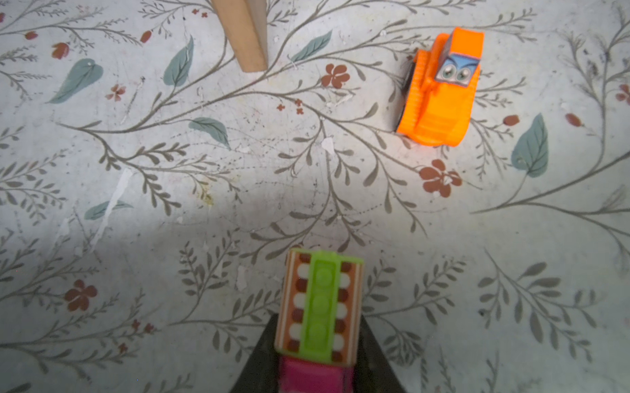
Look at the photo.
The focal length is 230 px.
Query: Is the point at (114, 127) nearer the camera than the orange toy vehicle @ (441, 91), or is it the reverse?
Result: the orange toy vehicle @ (441, 91)
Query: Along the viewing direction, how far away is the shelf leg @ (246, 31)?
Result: approximately 0.106 m
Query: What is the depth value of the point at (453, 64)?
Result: approximately 0.092 m
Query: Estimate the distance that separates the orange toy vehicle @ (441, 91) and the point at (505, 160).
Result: approximately 0.051 m
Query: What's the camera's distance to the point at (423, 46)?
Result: approximately 0.130 m
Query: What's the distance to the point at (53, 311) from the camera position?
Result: approximately 0.107 m
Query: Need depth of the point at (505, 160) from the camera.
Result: approximately 0.114 m
